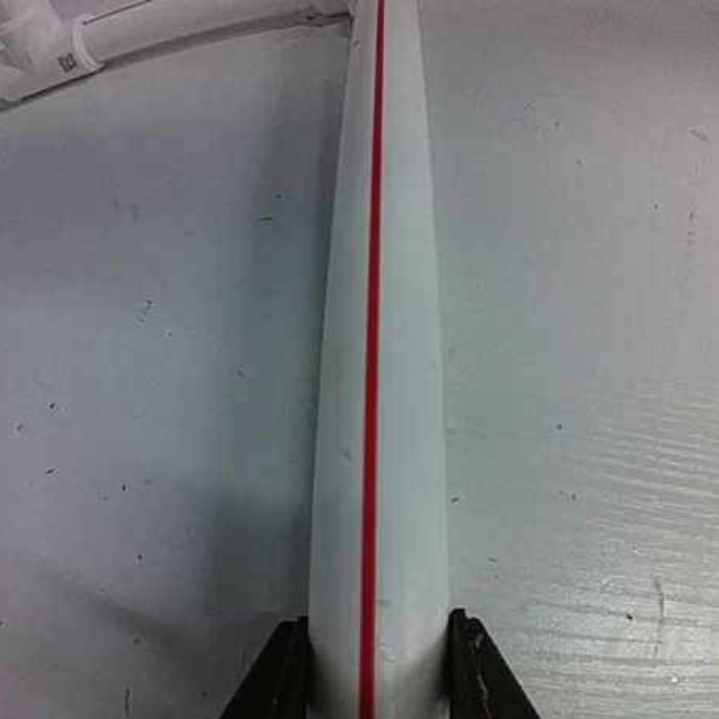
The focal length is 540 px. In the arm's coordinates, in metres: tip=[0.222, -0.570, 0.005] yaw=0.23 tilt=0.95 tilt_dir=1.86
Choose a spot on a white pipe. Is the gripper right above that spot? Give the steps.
White pipe: at (409, 598)
Going straight down, the gripper lands at: (386, 638)
Offset right in the image ~ 0.005 m
Offset up in the image ~ 0.007 m
Image right, in the arm's axes = (cos(yaw), sin(yaw)) = (cos(0.23), sin(0.23)) = (0.974, 0.228)
Image up, in the arm's axes = (-sin(yaw), cos(yaw)) = (-0.228, 0.974)
Move = offset right * image right + offset up * image up = 0.005 * (0.974, 0.228) + 0.007 * (-0.228, 0.974) = (0.003, 0.008) m
New position = tip + move = (0.222, -0.570) + (0.003, 0.008) = (0.225, -0.562) m
Distance to move = sqrt(0.003**2 + 0.008**2) = 0.009 m
Lined up (within 0.02 m)? 0.009 < 0.02, so yes
